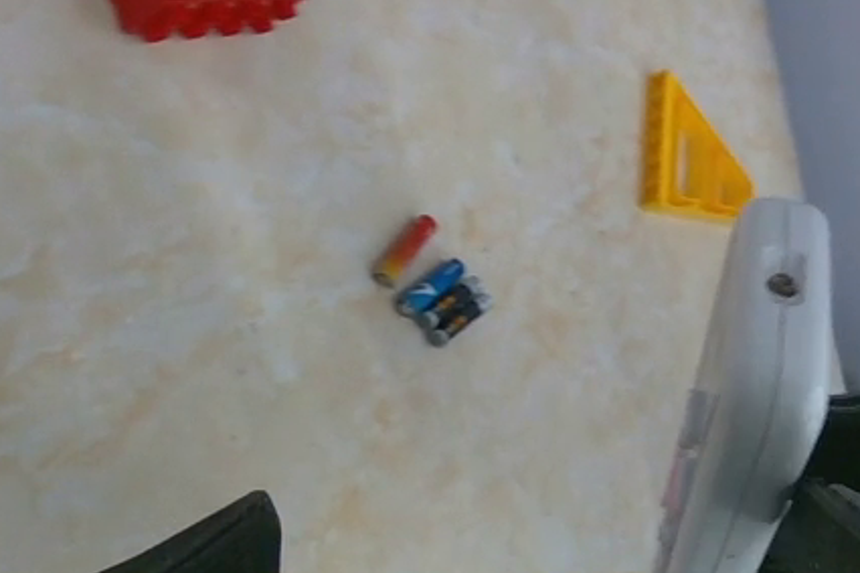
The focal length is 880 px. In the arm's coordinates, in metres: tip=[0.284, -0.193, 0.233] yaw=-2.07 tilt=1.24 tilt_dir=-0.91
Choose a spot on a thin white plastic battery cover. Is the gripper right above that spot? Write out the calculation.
Thin white plastic battery cover: pixel (761, 391)
Spot straight below the gripper: (60, 528)
Offset right in the picture ≈ 0.011 m
Offset up in the picture ≈ 0.017 m
Picture right, in the arm's axes = (cos(yaw), sin(yaw)) = (cos(-2.07), sin(-2.07)) = (-0.479, -0.878)
Picture up, in the arm's axes = (-sin(yaw), cos(yaw)) = (0.878, -0.479)
Move = offset right · picture right + offset up · picture up = 0.011 · (-0.479, -0.878) + 0.017 · (0.878, -0.479) = (0.010, -0.018) m
Goal = tip + move = (0.284, -0.193) + (0.010, -0.018) = (0.294, -0.211) m
Length of the move = √(0.010² + (-0.018)²) = 0.021 m
Lined up (within 0.02 m)? 0.021 ≥ 0.02, so no
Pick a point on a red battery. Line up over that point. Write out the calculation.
Red battery: pixel (391, 266)
Spot straight below the gripper: (60, 528)
Offset right in the picture ≈ 0.127 m
Offset up in the picture ≈ 0.122 m
Picture right, in the arm's axes = (cos(yaw), sin(yaw)) = (cos(-2.07), sin(-2.07)) = (-0.479, -0.878)
Picture up, in the arm's axes = (-sin(yaw), cos(yaw)) = (0.878, -0.479)
Move = offset right · picture right + offset up · picture up = 0.127 · (-0.479, -0.878) + 0.122 · (0.878, -0.479) = (0.046, -0.170) m
Goal = tip + move = (0.284, -0.193) + (0.046, -0.170) = (0.330, -0.363) m
Length of the move = √(0.046² + (-0.170)²) = 0.176 m
Lined up before the move (within 0.02 m)? 0.176 ≥ 0.02, so no
